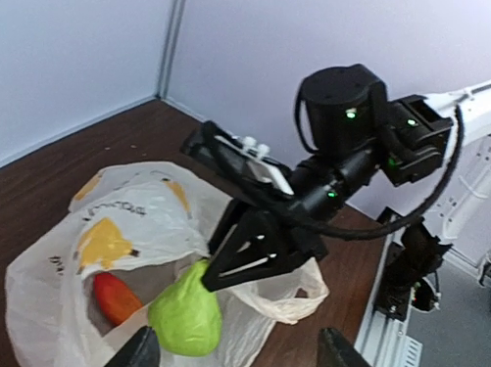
Question: To make the red fruit near x=116, y=299 as far from the camera as the green pear near x=183, y=315, which way would the red fruit near x=116, y=299 need to move, toward the camera or away from the camera?
Answer: toward the camera

Question: Hit the red fruit near x=116, y=299 from its right side, as seen in the image: would it move toward the picture's middle?
Answer: no

